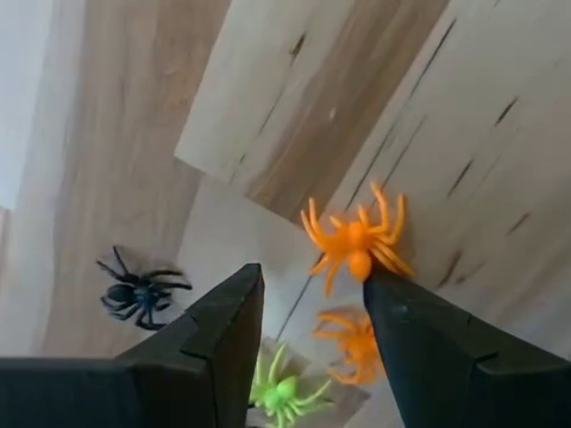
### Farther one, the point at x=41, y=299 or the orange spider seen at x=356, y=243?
Probably the point at x=41, y=299.

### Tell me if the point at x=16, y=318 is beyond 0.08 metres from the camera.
yes

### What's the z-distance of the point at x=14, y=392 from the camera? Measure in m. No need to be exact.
I'd say 0.03 metres.

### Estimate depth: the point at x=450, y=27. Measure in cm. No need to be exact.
Roughly 8 centimetres.

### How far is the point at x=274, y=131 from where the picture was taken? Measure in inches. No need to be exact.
I'd say 4 inches.

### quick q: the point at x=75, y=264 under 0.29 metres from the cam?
yes

